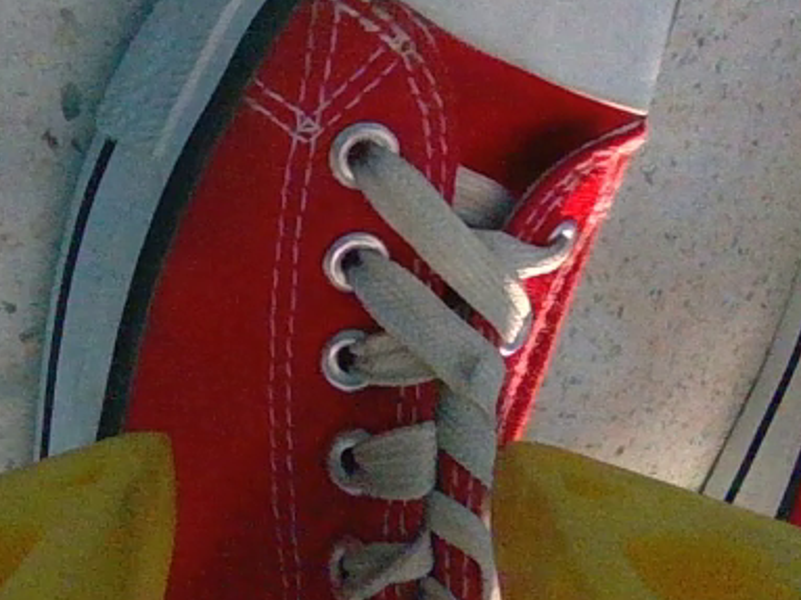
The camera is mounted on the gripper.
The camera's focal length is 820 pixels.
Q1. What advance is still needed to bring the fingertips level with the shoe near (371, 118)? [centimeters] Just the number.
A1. 3.6

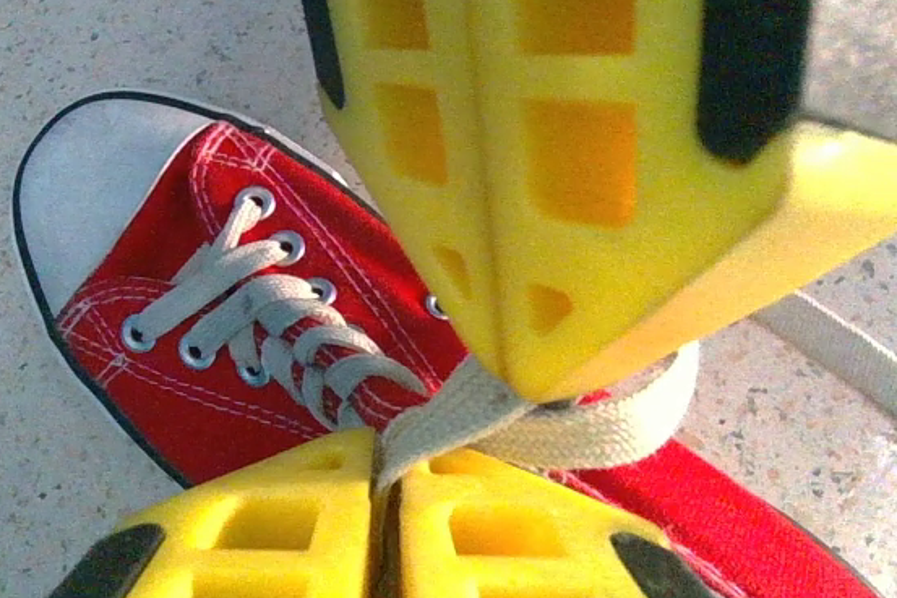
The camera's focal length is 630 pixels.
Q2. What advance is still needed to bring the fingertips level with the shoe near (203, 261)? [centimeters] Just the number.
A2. 6.8

